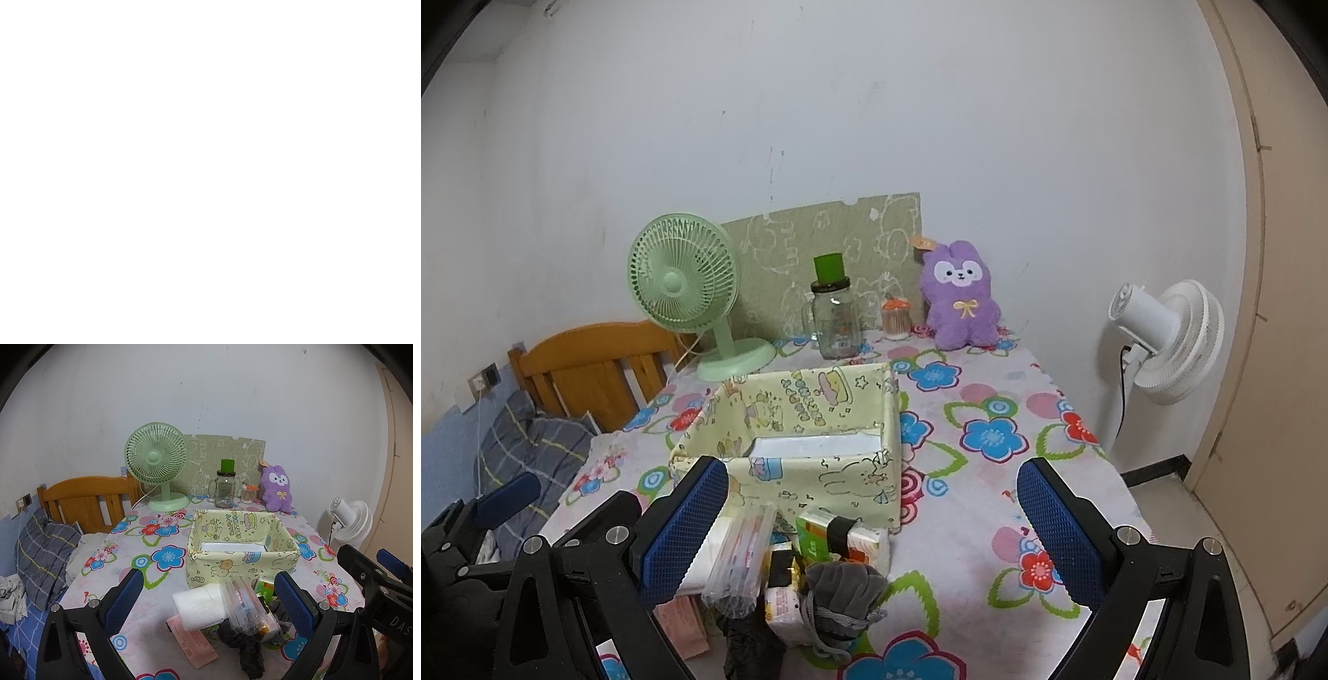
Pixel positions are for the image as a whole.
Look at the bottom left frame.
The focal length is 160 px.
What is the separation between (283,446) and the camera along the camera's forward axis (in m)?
0.614

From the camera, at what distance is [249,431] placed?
1.935ft

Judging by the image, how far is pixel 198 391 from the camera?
498 mm

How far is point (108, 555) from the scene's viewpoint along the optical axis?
1.140ft

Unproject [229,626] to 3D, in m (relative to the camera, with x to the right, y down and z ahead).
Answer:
(0.030, 0.142, 0.188)

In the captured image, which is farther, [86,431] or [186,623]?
[86,431]

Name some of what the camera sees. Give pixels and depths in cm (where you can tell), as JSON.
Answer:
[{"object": "foam roll", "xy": [201, 605], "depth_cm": 22.3}, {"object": "jar", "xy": [226, 491], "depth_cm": 58.7}, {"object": "box", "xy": [242, 559], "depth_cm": 24.0}, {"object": "desk fan", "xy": [156, 458], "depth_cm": 43.7}, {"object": "worktop", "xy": [160, 525], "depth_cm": 48.9}, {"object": "pillow", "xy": [44, 556]}]

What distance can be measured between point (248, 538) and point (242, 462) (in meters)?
0.420

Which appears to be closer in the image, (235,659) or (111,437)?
(235,659)

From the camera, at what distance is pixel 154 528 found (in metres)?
0.474

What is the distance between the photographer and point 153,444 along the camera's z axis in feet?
1.365

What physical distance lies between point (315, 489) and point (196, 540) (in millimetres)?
771

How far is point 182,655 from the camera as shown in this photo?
6.76 inches

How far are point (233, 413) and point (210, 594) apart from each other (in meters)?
0.673

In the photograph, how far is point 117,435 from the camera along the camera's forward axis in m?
0.574

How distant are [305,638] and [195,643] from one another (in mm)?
184

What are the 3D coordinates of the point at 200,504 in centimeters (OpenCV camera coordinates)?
(-3.1, -8.4, 64.9)

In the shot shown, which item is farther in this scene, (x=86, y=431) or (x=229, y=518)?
(x=86, y=431)
